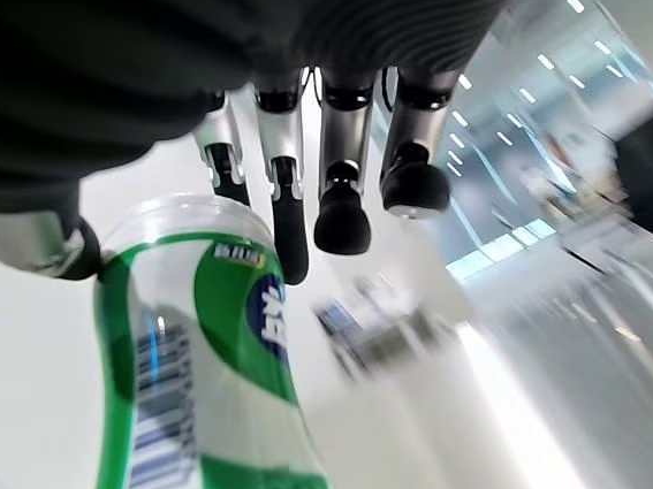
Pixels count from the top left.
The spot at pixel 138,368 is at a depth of 8.0 centimetres.
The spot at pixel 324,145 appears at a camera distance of 12.8 centimetres.
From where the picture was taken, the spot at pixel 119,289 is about 8.9 centimetres away.
